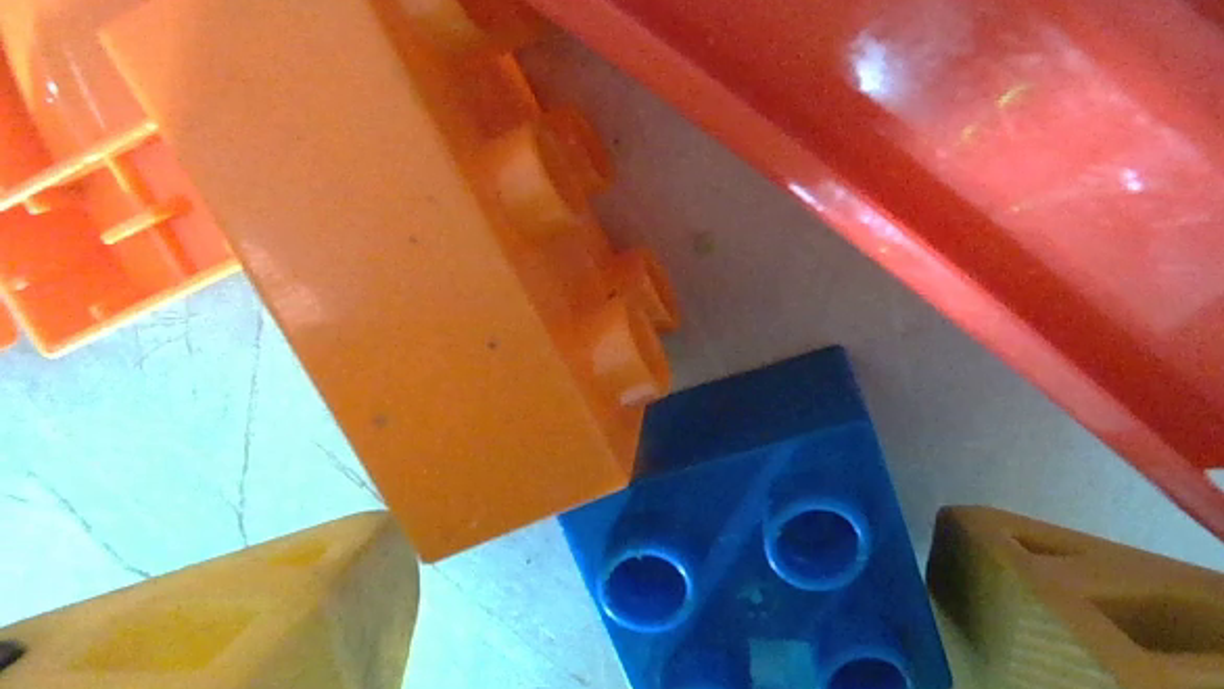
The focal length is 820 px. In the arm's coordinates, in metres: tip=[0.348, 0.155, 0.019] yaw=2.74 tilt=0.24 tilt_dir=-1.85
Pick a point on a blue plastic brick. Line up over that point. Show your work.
Blue plastic brick: pixel (755, 583)
Spot straight below the gripper: (671, 556)
Gap right in the picture ≈ 0.008 m
Gap up in the picture ≈ 0.006 m, after correcting for the viewing angle (in raw pixels, the point is below the landing spot)
Picture right, in the arm's axes = (cos(yaw), sin(yaw)) = (cos(2.74), sin(2.74)) = (-0.920, 0.391)
Picture up, in the arm's axes = (-sin(yaw), cos(yaw)) = (-0.391, -0.920)
Move = gap right × picture right + gap up × picture up = 0.008 × (-0.920, 0.391) + 0.006 × (-0.391, -0.920) = (-0.010, -0.002) m
Goal = tip + move = (0.348, 0.155) + (-0.010, -0.002) = (0.338, 0.153) m
Distance to move = √((-0.010)² + (-0.002)²) = 0.010 m
Already lined up (within 0.02 m)? 0.010 < 0.02, so yes
